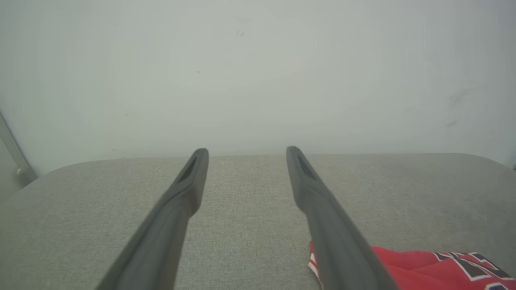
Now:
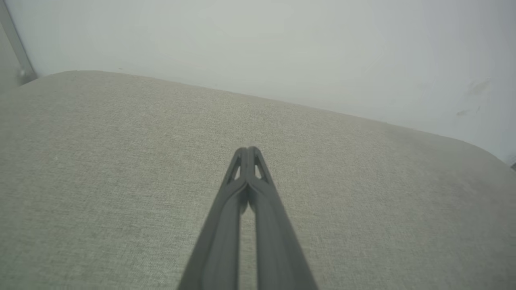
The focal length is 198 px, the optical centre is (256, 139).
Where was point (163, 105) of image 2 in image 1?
[154, 194]
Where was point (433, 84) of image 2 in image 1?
[414, 104]
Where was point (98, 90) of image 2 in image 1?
[91, 190]
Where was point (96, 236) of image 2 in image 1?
out of view
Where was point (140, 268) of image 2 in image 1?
out of view
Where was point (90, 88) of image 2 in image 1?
[84, 189]
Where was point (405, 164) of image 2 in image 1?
[406, 203]
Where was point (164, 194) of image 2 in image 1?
out of view
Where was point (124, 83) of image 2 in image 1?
[116, 175]
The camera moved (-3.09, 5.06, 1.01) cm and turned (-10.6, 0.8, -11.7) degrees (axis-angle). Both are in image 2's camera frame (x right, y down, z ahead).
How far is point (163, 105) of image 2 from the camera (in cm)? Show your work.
Same point in image 1: (154, 194)
Lens distortion: small
Without the rotation = (154, 194) rotated by (10.6, -0.8, 11.7) degrees = (148, 135)
Disparity in y = 135 - 105 = 30 px
Pixels from centre = 135 - 139 = -4 px
Depth = (focal length · move down - pixels from centre · move ahead) / disparity = (198 · 5.06 - (-4) · 1.01) / 30 = (1001.88 - (-4.04)) / 30 = 1005.92 / 30 = 33.5 cm
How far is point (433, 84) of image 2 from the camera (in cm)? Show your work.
Same point in image 1: (414, 104)
Lens distortion: too large to triangulate
Depth by eye ≈ 59.4 cm
